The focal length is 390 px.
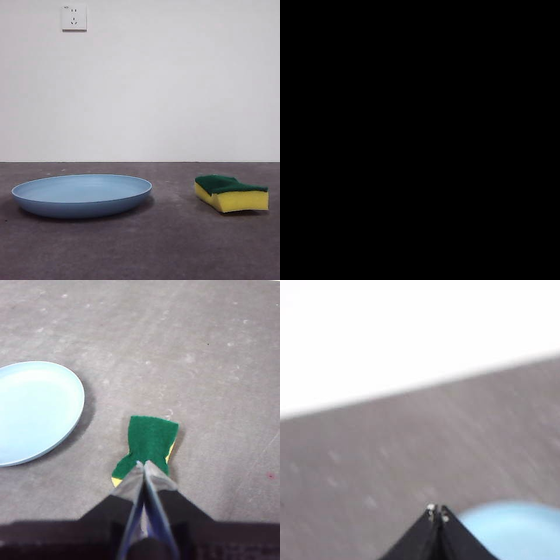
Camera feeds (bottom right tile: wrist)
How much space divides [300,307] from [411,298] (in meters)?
0.211

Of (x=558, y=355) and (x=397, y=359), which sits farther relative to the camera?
(x=558, y=355)

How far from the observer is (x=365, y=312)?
2.525ft

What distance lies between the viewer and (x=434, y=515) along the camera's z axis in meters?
0.122

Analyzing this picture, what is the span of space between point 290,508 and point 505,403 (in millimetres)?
451

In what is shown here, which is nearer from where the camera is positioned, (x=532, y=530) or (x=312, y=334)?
(x=532, y=530)

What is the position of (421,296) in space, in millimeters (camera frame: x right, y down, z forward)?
(3, -245, 796)

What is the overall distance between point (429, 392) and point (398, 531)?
412mm

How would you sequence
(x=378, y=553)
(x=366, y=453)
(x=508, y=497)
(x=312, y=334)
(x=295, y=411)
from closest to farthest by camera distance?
(x=378, y=553)
(x=508, y=497)
(x=366, y=453)
(x=312, y=334)
(x=295, y=411)

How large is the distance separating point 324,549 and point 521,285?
2.237 feet

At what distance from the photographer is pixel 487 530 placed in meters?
0.463

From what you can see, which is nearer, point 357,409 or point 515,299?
point 357,409

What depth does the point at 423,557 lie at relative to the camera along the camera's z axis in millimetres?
93

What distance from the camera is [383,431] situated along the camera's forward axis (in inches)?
28.29

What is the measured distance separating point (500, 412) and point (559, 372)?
0.795 feet

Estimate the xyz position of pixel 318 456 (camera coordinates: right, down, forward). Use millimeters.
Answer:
(-170, 62, 663)

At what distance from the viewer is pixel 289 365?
2.501ft

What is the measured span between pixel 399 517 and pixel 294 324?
1.388 ft

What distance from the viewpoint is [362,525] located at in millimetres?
504

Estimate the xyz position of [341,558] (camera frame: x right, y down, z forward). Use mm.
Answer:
(-91, 162, 457)

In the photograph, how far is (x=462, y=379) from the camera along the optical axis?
2.936 ft

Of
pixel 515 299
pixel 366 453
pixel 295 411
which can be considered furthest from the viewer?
pixel 515 299

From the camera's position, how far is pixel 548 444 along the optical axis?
2.102 feet
